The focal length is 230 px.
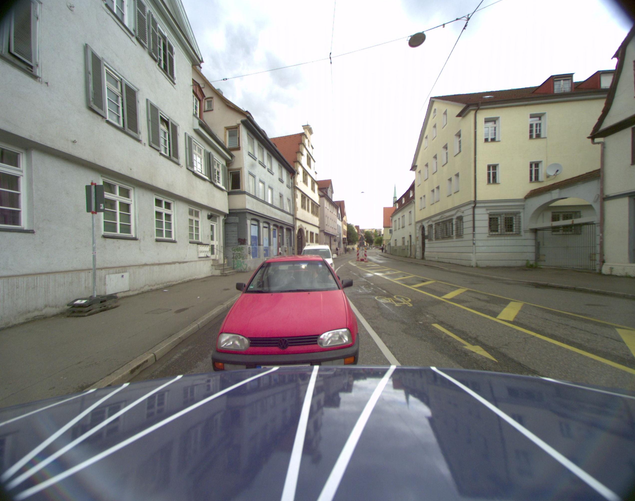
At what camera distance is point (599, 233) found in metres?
10.8

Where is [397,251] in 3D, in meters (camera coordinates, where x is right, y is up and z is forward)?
(13.20, -0.13, 37.84)

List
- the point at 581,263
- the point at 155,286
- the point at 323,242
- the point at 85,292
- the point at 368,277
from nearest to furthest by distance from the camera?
the point at 85,292 → the point at 155,286 → the point at 368,277 → the point at 581,263 → the point at 323,242

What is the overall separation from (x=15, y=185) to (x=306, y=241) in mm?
23791

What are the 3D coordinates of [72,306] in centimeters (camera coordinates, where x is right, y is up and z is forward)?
(-565, -130, 519)

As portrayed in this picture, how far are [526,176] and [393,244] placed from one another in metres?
25.9

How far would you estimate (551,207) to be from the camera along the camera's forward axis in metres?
14.9

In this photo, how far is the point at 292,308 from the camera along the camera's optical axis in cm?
299

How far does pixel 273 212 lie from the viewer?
18.6 m

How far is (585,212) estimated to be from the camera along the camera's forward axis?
14.8 meters

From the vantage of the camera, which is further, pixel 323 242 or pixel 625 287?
pixel 323 242

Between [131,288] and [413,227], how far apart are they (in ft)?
92.9

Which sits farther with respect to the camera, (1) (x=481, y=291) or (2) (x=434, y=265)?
(2) (x=434, y=265)

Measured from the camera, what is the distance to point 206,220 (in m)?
11.6

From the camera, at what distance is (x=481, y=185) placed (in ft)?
50.4

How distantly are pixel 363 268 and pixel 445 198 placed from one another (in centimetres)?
953

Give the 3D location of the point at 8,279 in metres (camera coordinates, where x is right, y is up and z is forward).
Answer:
(-5.80, -0.53, 4.22)

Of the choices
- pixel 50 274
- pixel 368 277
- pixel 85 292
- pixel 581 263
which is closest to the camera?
pixel 50 274

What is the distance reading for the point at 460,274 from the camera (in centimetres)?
1362

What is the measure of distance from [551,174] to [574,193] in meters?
3.18

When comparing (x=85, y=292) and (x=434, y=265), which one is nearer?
(x=85, y=292)

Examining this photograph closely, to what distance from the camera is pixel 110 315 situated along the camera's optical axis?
212 inches

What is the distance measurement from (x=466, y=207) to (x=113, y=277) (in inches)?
772
